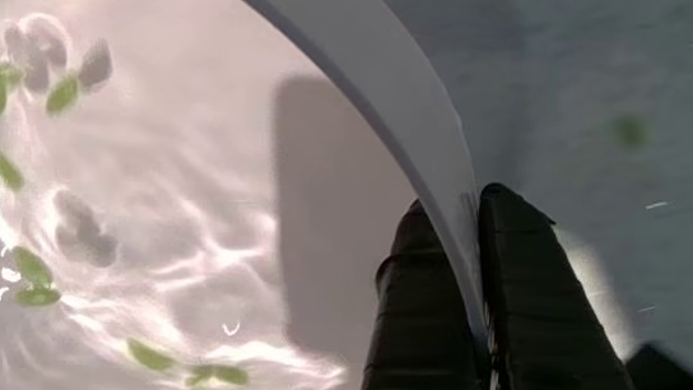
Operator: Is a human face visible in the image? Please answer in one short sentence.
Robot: No, there is no human face visible in the image.
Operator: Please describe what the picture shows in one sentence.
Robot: Two dark, ridged gripper fingers hold the edge of a pale, curved object, with small green leaf-like shapes and rippling light visible on the left and a grey surface on the right.
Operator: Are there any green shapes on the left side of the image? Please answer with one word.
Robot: Yes
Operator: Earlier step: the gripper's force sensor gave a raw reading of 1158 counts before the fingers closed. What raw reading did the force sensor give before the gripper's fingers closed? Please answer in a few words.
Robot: 1158 counts
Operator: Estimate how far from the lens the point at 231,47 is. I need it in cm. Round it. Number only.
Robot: 16
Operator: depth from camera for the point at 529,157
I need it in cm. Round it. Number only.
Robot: 20
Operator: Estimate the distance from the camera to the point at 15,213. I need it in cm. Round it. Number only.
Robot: 17
